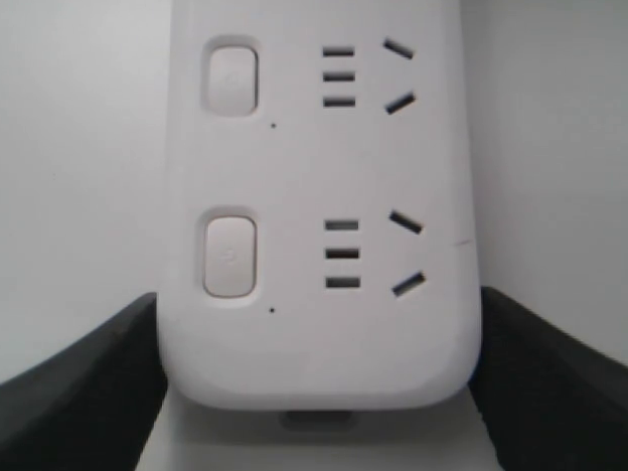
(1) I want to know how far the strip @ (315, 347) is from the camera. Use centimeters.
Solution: 10.5 cm
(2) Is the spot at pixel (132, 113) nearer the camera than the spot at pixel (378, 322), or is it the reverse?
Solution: the spot at pixel (378, 322)
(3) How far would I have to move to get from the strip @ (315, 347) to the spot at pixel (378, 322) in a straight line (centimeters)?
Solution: 1.4 cm
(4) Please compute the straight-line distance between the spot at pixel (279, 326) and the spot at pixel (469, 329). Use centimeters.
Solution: 4.0 cm
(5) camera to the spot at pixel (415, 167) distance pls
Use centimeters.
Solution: 11.3 cm
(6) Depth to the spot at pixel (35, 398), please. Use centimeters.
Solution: 7.5 cm
